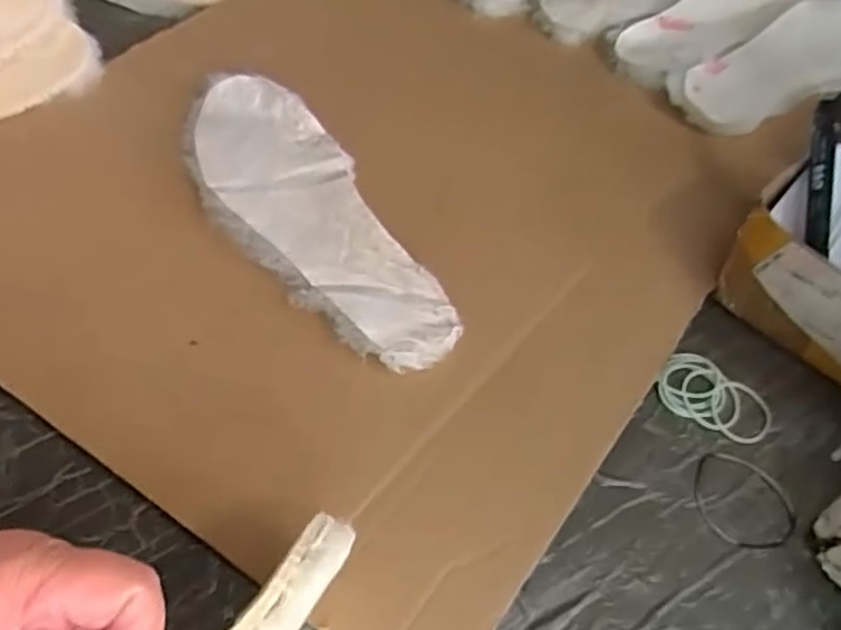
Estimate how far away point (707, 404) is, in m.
0.48
